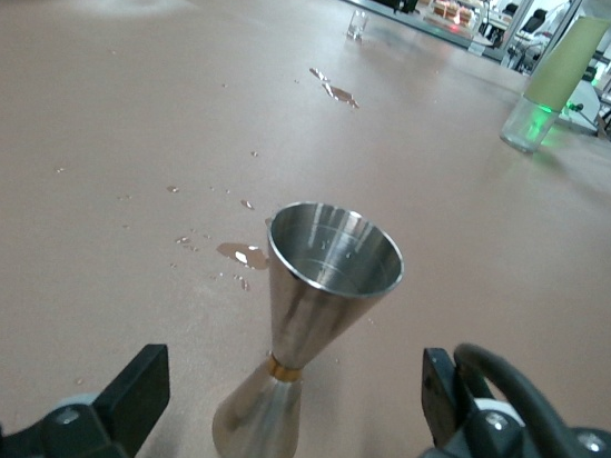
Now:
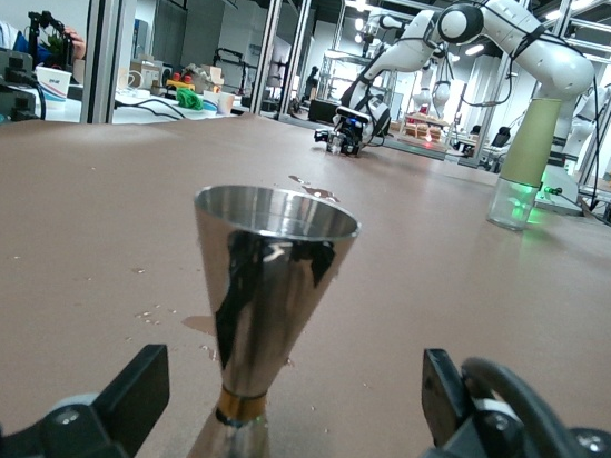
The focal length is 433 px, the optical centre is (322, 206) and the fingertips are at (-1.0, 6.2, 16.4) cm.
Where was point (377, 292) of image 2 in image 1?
[388, 224]
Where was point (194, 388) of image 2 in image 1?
[232, 318]
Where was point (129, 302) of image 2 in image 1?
[168, 226]
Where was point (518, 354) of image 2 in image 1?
[503, 301]
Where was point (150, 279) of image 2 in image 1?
[184, 200]
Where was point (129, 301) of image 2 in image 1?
[168, 225]
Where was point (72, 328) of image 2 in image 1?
[122, 253]
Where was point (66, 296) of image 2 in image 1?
[111, 217]
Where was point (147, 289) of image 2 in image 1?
[182, 211]
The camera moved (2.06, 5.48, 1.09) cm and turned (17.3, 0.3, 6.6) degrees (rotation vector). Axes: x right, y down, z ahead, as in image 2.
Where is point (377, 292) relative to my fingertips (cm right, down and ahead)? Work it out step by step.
Match in image 1: (388, 224)
Lens distortion: small
Without the rotation = (388, 224) rotated by (-17.3, -0.3, -6.6) degrees = (399, 352)
Shift in y = 352 - 292 = 60 px
Pixels from centre = 352 - 206 = 146 px
Depth = (focal length · move down - pixels from centre · move ahead) / shift = (433 · 5.48 - 146 · 1.09) / 60 = (2372.84 - 159.14) / 60 = 2213.7 / 60 = 36.9 cm
Right of the camera = (x - centre x) · depth / focal length = (377 - 322) · 36.9 / 433 = 4.7 cm
Down from the camera = (y - centre y) · depth / focal length = (292 - 206) · 36.9 / 433 = 7.3 cm
From the fingertips = (right, down, depth) - fingertips = (4.7, 7.3, 36.9) - (-1.0, 6.2, 16.4) = (5.7, 1.1, 20.5) cm
Between the fingers? no
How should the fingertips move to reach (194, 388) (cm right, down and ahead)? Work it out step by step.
Match in image 1: (232, 318)
Lens distortion: small
Without the rotation = (232, 318) rotated by (-17.3, -0.3, -6.6) degrees = (240, 486)
Shift in y = 486 - 388 = 98 px
Pixels from centre = 486 - 206 = 280 px
Depth = (focal length · move down - pixels from centre · move ahead) / shift = (433 · 5.48 - 280 · 1.09) / 98 = (2372.84 - 305.2) / 98 = 2067.64 / 98 = 21.1 cm
Right of the camera = (x - centre x) · depth / focal length = (194 - 322) · 21.1 / 433 = -6.2 cm
Down from the camera = (y - centre y) · depth / focal length = (388 - 206) · 21.1 / 433 = 8.9 cm
From the fingertips = (right, down, depth) - fingertips = (-6.2, 8.9, 21.1) - (-1.0, 6.2, 16.4) = (-5.2, 2.7, 4.7) cm
Between the fingers? no
